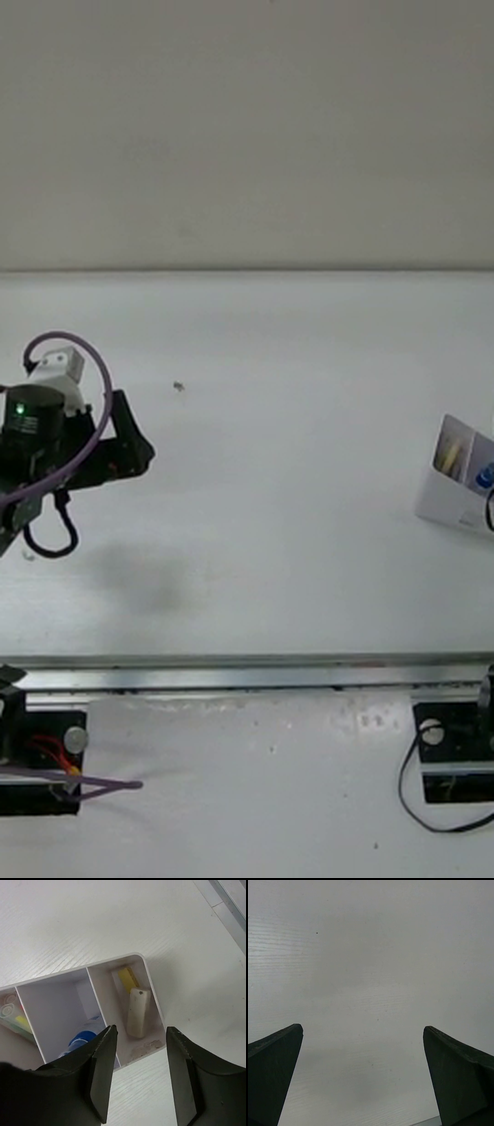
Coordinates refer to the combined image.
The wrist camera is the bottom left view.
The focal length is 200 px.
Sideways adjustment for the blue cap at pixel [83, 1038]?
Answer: Probably 4.5 centimetres to the left.
